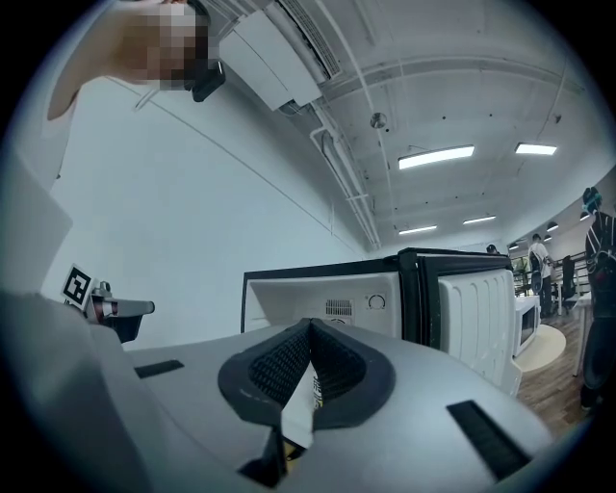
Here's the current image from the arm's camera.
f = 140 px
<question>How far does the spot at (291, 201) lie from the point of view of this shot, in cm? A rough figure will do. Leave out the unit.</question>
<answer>155</answer>
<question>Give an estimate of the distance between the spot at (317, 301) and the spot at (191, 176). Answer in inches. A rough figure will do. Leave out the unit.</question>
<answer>37</answer>
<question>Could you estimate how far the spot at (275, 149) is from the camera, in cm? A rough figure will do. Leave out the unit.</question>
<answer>141</answer>
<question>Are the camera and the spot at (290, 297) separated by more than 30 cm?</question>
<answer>yep</answer>
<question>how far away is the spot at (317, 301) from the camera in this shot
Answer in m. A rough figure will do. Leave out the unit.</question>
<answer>0.47</answer>
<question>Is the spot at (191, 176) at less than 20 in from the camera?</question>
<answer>nope</answer>
